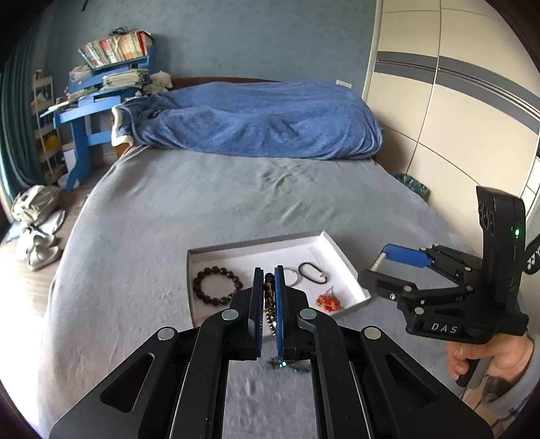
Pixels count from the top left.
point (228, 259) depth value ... 39.8 centimeters.
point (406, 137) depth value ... 127.7 centimeters.
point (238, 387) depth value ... 21.5 centimeters.
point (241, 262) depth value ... 39.6 centimeters.
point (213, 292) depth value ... 33.4 centimeters.
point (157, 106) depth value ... 86.4 centimeters.
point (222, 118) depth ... 87.0 centimeters.
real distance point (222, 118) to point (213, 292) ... 81.9 centimeters.
